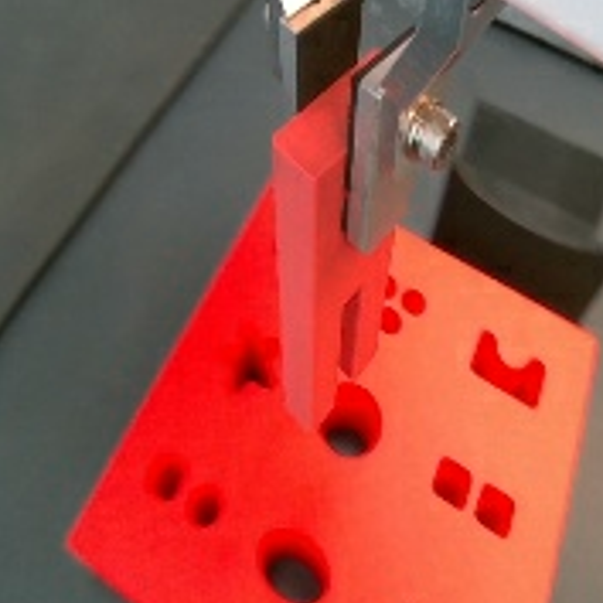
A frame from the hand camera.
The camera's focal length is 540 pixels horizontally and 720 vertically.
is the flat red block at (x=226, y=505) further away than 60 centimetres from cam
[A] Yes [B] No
[B] No
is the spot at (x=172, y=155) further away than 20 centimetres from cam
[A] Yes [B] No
[A] Yes
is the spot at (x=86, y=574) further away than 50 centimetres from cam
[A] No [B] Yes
[A] No
